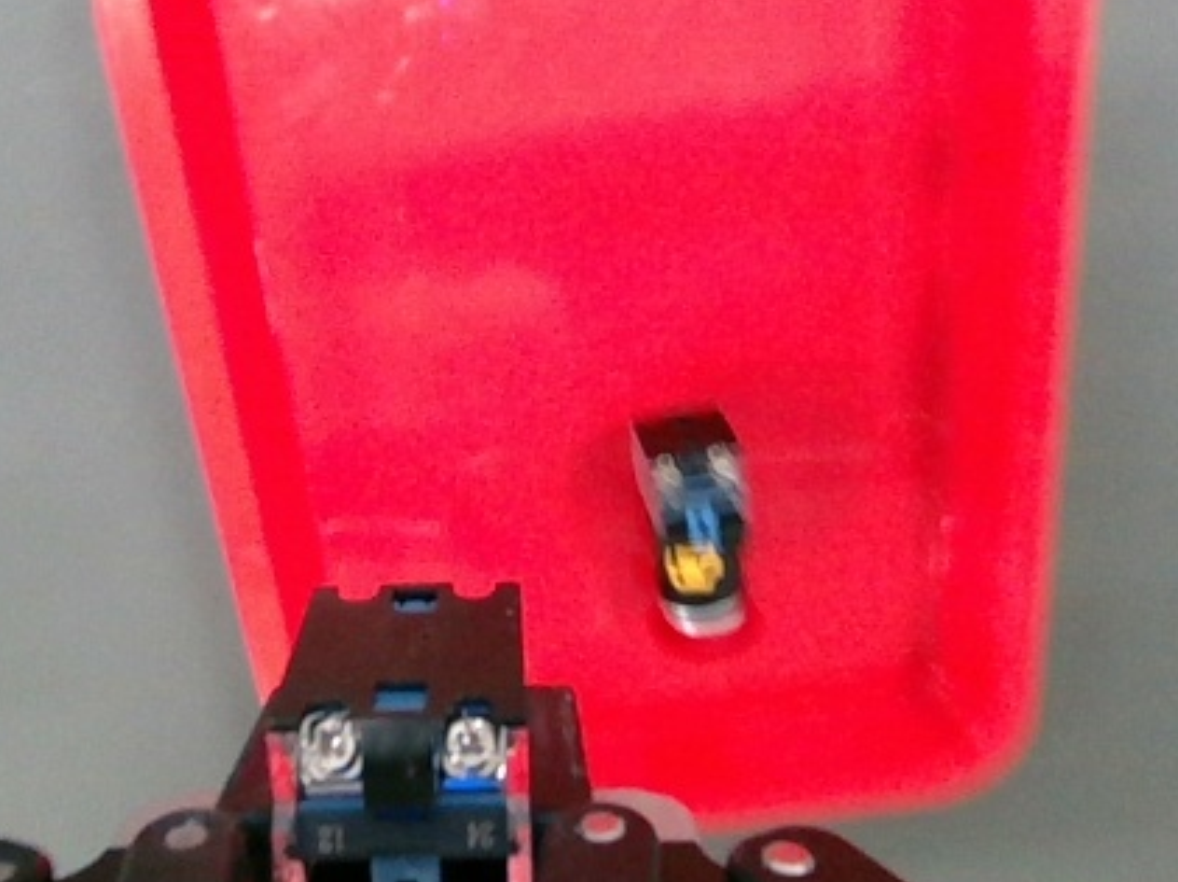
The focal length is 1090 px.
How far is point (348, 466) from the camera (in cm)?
36.6
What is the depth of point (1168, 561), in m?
0.389
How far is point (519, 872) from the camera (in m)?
0.115
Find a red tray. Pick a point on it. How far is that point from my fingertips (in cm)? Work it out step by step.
Where the fingertips would meet: at (424, 797), depth ≈ 16.4 cm
Red tray: at (555, 130), depth ≈ 32.7 cm
Ahead = object depth − fingertip depth = 32.7 − 16.4 = 16.3 cm
Right of the fingertips ≈ 2.9 cm
Down from the fingertips ≈ -14.0 cm
Total distance = √(ahead² + right² + down²) = √(16.3² + 2.9² + (-14.0)²) = 21.7 cm
